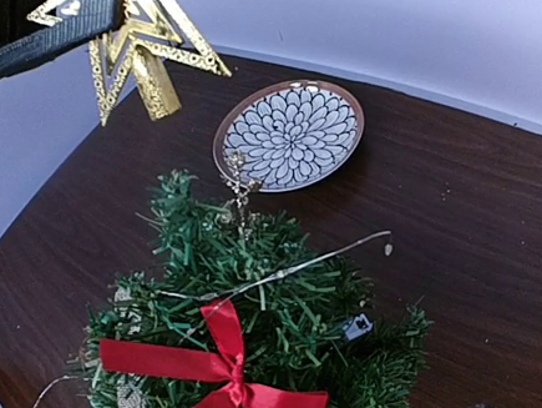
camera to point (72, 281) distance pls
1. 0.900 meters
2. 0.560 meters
2.
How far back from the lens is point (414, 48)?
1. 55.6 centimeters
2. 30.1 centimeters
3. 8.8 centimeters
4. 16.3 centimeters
1.
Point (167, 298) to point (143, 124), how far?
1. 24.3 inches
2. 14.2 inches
1.
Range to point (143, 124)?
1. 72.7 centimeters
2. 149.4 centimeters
1.
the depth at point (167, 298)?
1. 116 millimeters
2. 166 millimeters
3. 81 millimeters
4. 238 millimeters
2.
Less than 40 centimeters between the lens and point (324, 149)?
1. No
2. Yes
1.
